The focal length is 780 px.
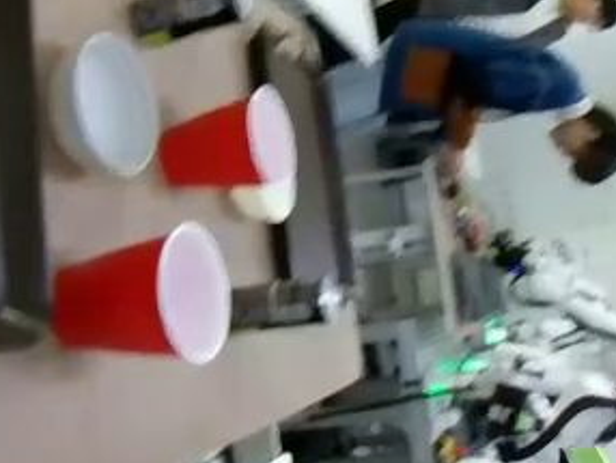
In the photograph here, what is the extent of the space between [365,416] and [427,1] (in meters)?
1.493

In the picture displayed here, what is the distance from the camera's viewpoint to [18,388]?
19.54 inches

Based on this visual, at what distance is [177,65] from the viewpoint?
0.797m

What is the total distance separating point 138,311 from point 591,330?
2.398 metres

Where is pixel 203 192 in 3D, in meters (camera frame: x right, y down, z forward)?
(-0.110, -0.040, 0.820)

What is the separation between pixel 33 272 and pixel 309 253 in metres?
0.626

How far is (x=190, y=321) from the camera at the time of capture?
0.563 m

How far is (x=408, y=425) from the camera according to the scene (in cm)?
244.6

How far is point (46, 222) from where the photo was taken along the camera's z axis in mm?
507

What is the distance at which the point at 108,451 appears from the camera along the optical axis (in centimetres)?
58.4

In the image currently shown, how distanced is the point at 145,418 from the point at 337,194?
2.239ft

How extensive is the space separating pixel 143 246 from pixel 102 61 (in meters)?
0.183

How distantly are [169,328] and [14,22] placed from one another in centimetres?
24.1

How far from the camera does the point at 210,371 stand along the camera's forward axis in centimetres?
77.1

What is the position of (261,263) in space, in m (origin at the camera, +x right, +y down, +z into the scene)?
(-0.056, 0.039, 0.939)

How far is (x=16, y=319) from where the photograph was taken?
491mm

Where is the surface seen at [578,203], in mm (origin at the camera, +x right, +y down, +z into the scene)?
(1739, -168, 4829)

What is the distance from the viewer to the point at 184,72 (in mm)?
817
